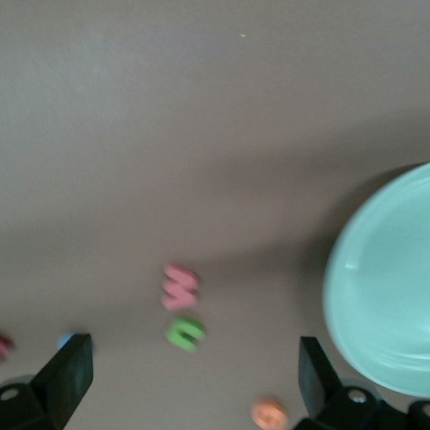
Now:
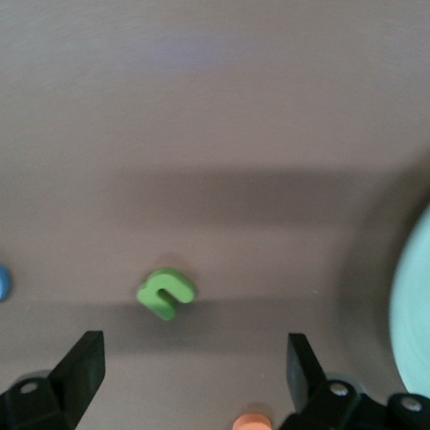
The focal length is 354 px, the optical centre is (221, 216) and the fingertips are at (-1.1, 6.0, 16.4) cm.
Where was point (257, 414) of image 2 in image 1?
[270, 401]
